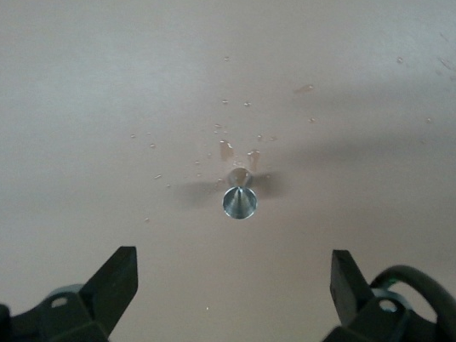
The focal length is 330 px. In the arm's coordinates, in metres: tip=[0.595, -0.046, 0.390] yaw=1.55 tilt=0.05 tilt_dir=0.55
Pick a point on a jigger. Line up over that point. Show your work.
Jigger: pixel (239, 200)
Going straight down, the gripper lands at: (243, 148)
Gap right in the image ≈ -0.006 m
Gap up in the image ≈ -0.057 m
Image right, in the arm's axes = (cos(yaw), sin(yaw)) = (cos(1.55), sin(1.55)) = (0.021, 1.000)
Image up, in the arm's axes = (-sin(yaw), cos(yaw)) = (-1.000, 0.021)
Move = gap right × image right + gap up × image up = -0.006 × (0.021, 1.000) + (-0.057) × (-1.000, 0.021) = (0.057, -0.007) m
Target = tip + move = (0.595, -0.046) + (0.057, -0.007) = (0.652, -0.053) m
Length of the move = √(0.057² + (-0.007)²) = 0.057 m
Lined up before the move (within 0.02 m)? 0.057 ≥ 0.02, so no
